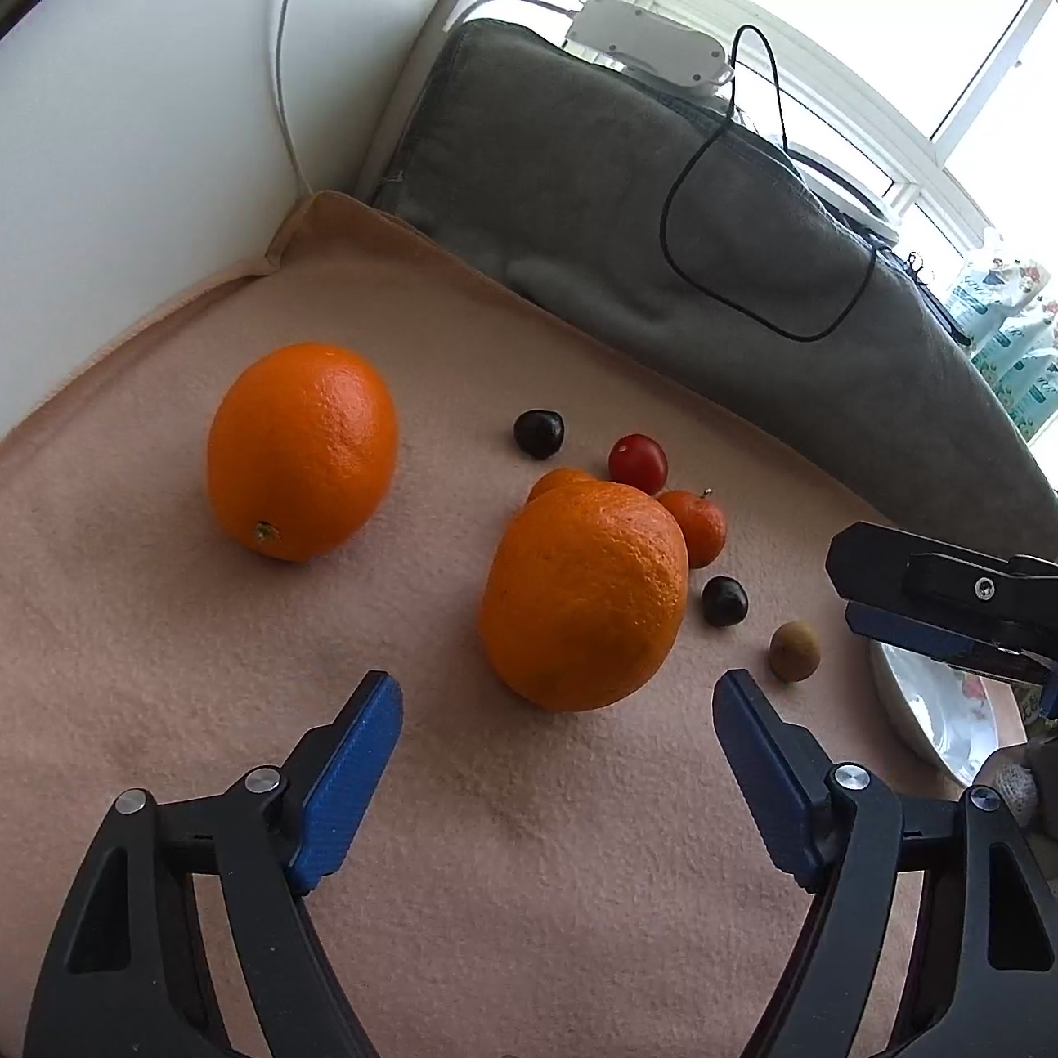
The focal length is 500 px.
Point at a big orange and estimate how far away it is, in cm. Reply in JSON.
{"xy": [585, 595], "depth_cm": 12.7}
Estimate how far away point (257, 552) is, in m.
0.143
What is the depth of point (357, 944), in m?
0.087
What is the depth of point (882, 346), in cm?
30.8
